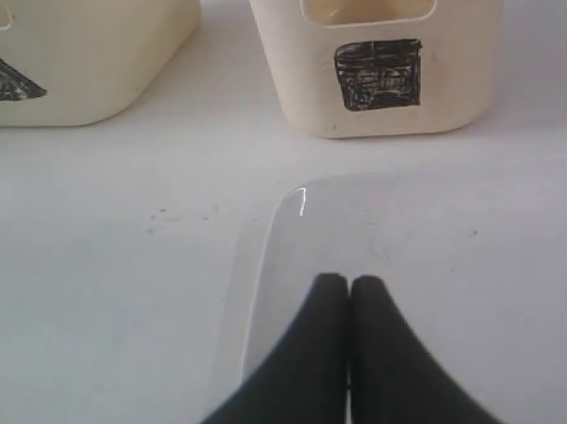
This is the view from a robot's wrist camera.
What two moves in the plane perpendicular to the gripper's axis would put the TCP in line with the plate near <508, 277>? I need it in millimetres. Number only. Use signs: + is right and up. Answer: 90, -107
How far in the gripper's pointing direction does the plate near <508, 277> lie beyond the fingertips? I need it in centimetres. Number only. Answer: 18.2
